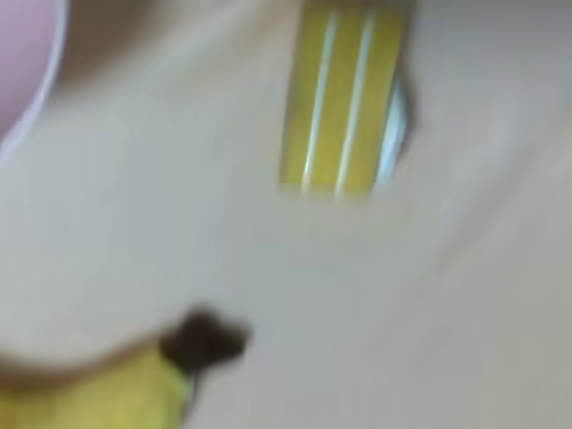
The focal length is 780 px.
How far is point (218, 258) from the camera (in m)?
0.300
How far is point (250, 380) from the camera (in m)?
0.316
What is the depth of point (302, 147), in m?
0.260
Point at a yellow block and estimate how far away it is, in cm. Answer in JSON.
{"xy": [345, 126], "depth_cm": 25.8}
